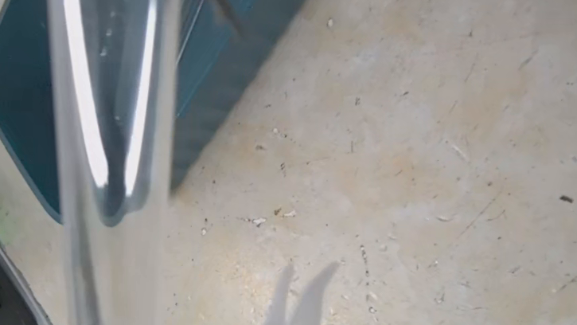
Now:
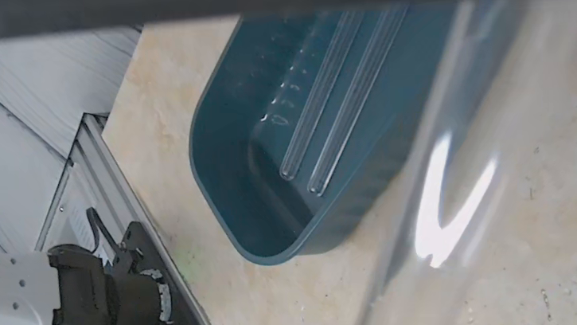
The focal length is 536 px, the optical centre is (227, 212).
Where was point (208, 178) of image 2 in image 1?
[8, 123]
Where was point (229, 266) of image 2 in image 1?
[45, 224]
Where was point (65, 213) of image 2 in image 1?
out of view
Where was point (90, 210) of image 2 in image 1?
out of view
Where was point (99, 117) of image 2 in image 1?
out of view
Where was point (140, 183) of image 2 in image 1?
out of view
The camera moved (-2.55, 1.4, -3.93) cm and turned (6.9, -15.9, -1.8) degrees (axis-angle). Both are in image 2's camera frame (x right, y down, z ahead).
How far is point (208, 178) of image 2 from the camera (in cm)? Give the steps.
Match in image 1: (8, 123)
Lens distortion: small, but non-square pixels can throw off triangulation
Estimated depth ≈ 43.2 cm
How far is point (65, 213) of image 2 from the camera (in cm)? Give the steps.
Match in image 1: out of view, so can't triangulate
Estimated depth ≈ 74.7 cm
